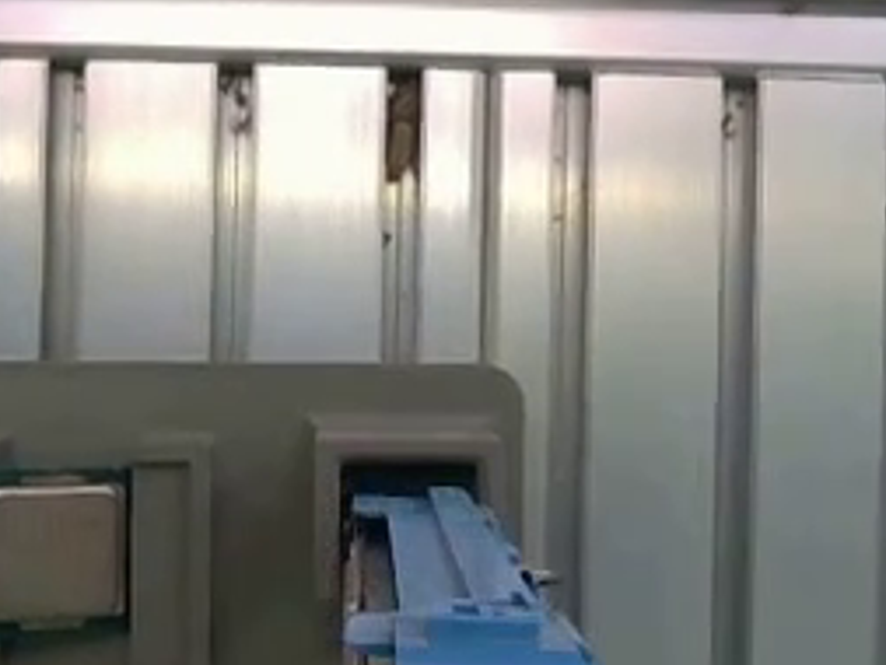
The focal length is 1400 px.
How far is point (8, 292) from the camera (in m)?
0.327
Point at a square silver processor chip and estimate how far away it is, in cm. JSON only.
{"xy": [57, 551], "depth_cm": 30.8}
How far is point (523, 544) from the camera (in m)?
0.327
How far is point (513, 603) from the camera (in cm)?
14.9
